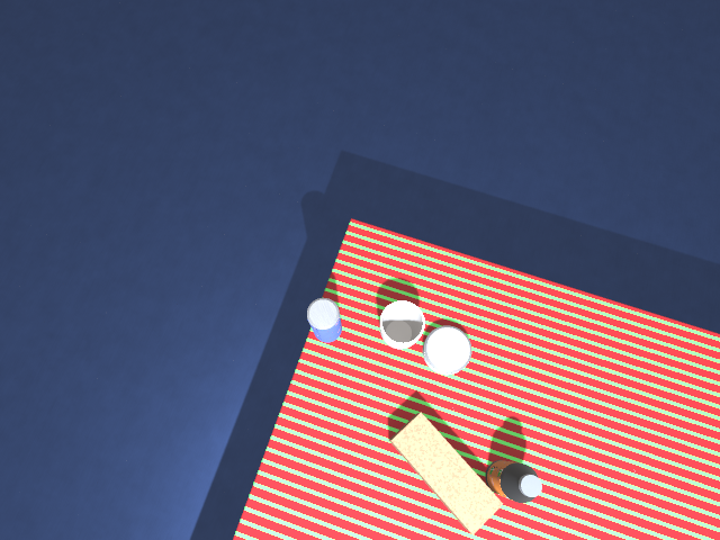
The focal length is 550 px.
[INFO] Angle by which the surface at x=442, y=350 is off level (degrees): 0
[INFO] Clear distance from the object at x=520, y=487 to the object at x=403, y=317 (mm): 237
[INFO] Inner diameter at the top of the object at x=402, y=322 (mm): 68
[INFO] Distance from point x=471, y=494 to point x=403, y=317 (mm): 317
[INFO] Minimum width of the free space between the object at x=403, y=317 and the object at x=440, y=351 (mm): 15
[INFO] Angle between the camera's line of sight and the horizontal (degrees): 73
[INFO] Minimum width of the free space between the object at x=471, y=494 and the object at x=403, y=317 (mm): 109
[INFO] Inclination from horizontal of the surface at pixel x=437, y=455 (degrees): 0
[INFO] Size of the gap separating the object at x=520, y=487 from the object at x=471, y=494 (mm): 8
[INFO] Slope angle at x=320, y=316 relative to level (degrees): 0
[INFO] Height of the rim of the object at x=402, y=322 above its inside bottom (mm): 96
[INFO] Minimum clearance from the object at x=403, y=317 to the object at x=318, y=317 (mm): 67
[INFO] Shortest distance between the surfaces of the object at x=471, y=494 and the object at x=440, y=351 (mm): 81
